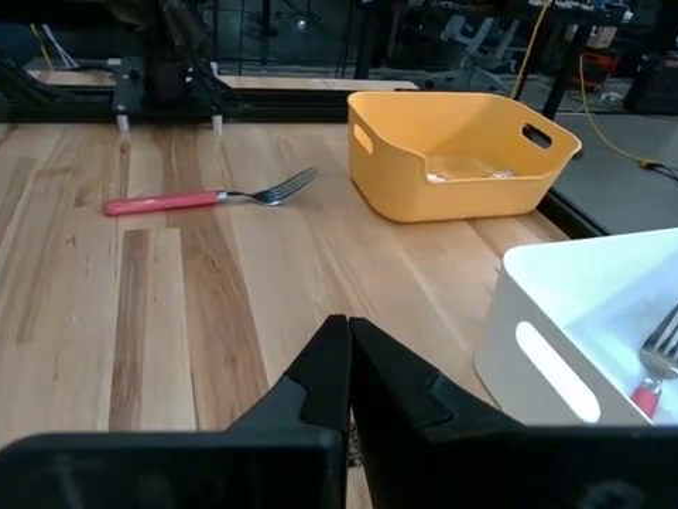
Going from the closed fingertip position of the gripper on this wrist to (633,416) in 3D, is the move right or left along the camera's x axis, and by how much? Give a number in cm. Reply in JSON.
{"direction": "right", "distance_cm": 11.6}

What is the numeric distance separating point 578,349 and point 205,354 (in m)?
0.203

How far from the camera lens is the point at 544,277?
0.299 metres

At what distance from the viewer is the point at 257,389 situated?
266mm

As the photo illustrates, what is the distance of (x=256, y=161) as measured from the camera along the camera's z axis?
49.0 centimetres

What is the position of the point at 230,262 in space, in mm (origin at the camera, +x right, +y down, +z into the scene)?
(-85, 6, 353)

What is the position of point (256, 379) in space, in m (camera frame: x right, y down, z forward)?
(-0.050, 0.074, 0.271)

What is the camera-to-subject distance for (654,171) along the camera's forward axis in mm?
2901

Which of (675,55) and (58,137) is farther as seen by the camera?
(675,55)

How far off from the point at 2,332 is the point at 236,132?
1.143 ft

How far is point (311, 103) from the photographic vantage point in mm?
613

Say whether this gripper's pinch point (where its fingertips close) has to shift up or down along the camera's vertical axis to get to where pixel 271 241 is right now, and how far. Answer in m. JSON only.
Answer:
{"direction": "up", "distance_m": 0.030}

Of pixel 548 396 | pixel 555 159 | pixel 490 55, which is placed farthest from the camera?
pixel 490 55

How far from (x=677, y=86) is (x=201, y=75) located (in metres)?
4.301

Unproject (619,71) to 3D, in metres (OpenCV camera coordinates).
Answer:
(2.264, -1.486, 3.863)

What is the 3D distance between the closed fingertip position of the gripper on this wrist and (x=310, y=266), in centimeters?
25.5

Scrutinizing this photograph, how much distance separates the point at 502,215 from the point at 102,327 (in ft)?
1.215

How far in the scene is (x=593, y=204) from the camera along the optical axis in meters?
2.431

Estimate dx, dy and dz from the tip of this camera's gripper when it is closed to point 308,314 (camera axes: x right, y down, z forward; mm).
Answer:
(-25, 23, 211)

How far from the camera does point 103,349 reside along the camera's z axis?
0.269 metres

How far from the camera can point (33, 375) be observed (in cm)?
24.7

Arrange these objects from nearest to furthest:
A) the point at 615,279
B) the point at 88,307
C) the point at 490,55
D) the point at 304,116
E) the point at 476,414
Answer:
the point at 476,414
the point at 88,307
the point at 615,279
the point at 304,116
the point at 490,55

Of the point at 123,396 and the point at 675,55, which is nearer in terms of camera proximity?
the point at 123,396

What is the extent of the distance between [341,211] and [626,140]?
3530mm

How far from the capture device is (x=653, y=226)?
2.337 m

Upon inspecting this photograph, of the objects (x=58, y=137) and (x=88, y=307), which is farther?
(x=58, y=137)

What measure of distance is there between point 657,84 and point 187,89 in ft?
13.721
